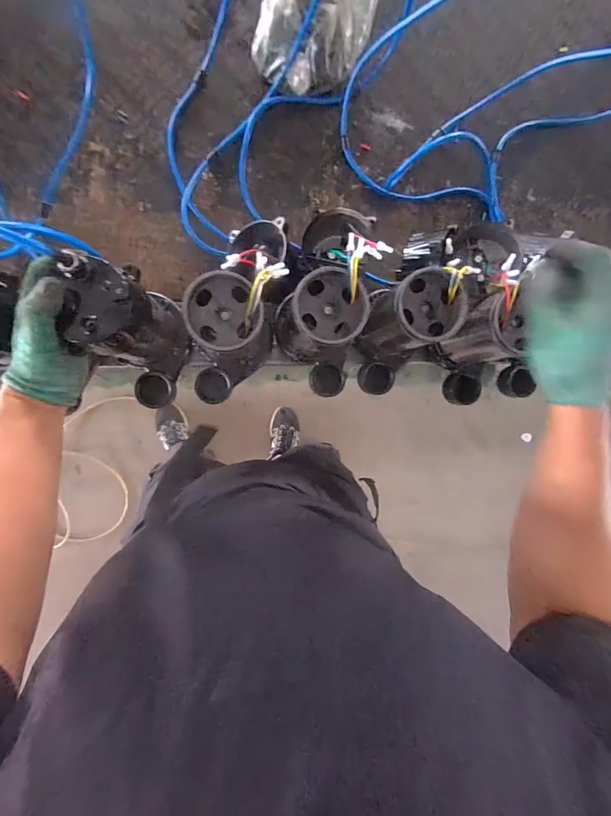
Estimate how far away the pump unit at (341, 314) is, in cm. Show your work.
Endpoints: (374, 217), (312, 391)
Real size ≈ 26.4 cm
Size in the image = √((374 - 312)² + (391 - 217)²) = 185 px
Focal length ≈ 370 px
Depth = focal length · real size / size in the image = 370 · 26.4 / 185 = 52.8 cm
